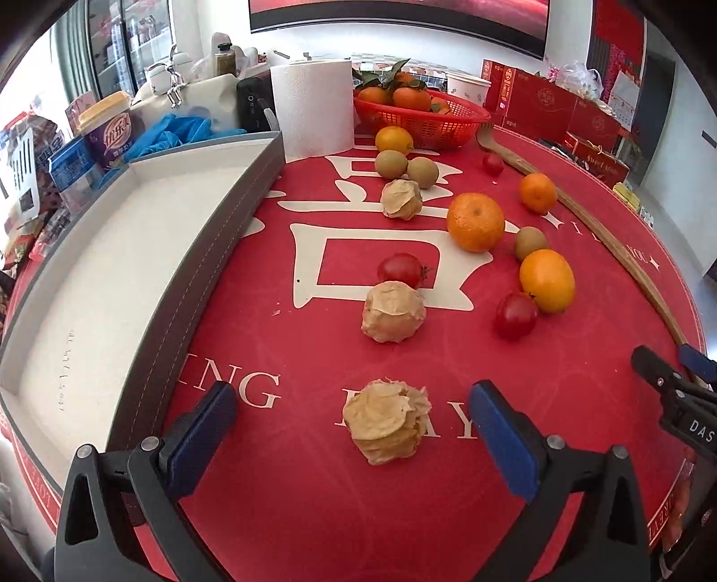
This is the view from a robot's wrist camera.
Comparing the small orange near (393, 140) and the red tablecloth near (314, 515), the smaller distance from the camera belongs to the red tablecloth.
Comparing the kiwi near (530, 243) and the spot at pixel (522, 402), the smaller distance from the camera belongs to the spot at pixel (522, 402).
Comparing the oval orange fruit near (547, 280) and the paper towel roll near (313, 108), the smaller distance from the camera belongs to the oval orange fruit.
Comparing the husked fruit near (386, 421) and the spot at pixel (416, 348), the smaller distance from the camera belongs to the husked fruit near (386, 421).
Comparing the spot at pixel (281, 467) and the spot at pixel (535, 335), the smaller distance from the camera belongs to the spot at pixel (281, 467).
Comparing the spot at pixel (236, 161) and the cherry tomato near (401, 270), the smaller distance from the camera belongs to the cherry tomato near (401, 270).
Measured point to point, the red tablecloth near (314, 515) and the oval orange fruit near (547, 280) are 0.156 m apart.
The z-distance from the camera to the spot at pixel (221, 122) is 0.239 m.
